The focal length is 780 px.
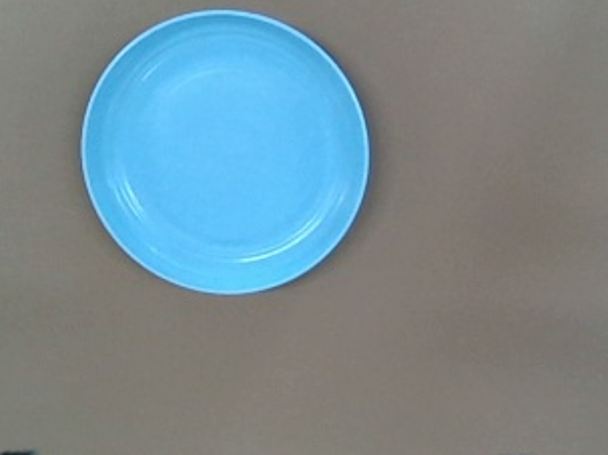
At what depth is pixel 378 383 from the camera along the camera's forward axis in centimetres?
59.8

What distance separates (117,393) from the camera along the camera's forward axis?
0.612m

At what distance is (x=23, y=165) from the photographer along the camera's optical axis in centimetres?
57.3

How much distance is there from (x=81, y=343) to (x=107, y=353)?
21 millimetres

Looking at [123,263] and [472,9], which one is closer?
[472,9]

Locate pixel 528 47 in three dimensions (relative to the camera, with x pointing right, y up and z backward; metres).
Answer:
(0.157, 0.126, -0.532)

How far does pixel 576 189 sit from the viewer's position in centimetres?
55.4

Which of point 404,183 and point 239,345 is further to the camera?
point 239,345

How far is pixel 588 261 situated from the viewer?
0.566 m

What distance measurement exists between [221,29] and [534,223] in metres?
0.263

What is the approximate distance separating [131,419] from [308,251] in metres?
0.198

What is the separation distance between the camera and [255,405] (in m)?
0.608

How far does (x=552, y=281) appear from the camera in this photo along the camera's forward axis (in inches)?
22.47

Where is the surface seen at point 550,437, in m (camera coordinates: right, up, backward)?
(0.191, -0.163, -0.601)

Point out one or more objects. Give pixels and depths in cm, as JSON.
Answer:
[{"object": "blue plate", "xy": [225, 151], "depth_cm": 55.7}]

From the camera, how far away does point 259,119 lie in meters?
0.550

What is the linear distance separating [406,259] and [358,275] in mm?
38
